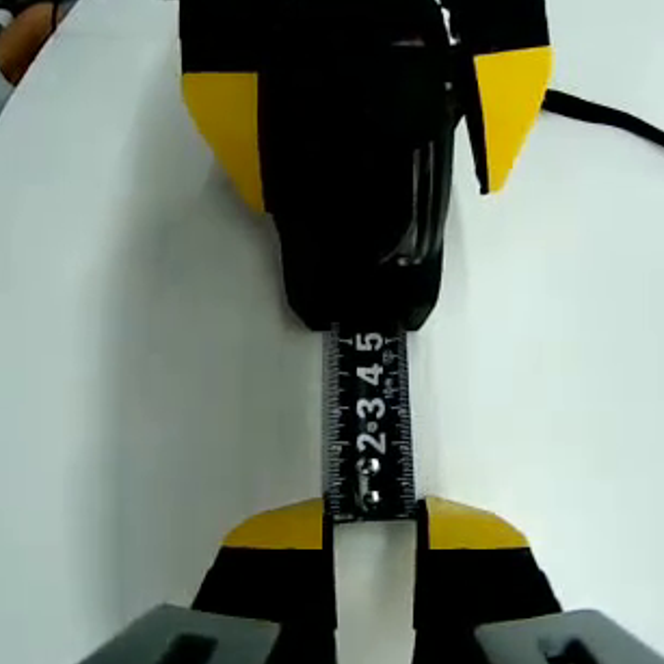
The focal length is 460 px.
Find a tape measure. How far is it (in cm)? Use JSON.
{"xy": [370, 487], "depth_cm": 11.5}
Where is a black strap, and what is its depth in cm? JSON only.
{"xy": [563, 104], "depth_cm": 18.1}
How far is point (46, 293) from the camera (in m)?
0.158
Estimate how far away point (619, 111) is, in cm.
17.7
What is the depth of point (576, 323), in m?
0.144
